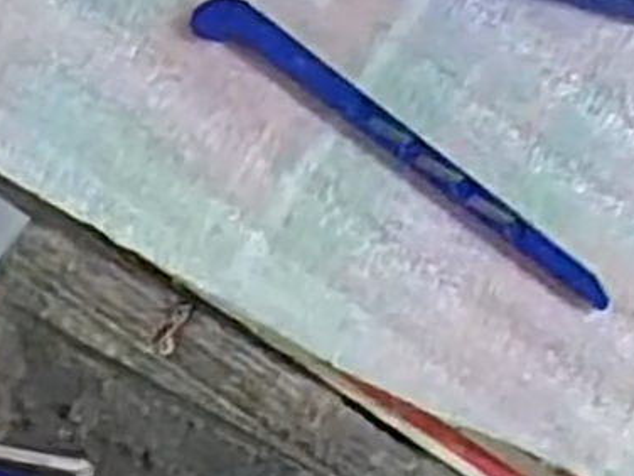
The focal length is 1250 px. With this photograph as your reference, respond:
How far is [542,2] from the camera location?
1.035ft

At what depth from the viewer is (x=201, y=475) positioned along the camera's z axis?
0.291m

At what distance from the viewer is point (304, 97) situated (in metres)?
0.311

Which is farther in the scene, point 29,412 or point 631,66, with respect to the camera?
point 631,66

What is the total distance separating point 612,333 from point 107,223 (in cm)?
12.8

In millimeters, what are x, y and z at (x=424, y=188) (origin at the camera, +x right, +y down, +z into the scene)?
(27, -12, 311)

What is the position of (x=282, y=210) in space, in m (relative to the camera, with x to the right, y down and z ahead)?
(-0.009, -0.007, 0.310)

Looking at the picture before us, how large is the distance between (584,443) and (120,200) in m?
0.128

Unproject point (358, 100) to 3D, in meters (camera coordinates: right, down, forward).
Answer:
(0.010, -0.034, 0.311)

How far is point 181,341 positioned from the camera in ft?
1.020

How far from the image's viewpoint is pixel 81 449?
28.7 cm

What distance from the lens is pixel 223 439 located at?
0.293m

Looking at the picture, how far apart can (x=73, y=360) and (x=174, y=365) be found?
29 mm

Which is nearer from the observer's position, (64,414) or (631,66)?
(64,414)

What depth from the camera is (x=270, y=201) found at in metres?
0.310

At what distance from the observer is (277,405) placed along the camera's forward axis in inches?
12.25

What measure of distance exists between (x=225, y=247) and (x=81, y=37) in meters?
0.062

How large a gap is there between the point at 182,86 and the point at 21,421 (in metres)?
0.090

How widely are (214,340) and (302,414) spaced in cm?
2.9

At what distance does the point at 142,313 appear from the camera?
311 mm
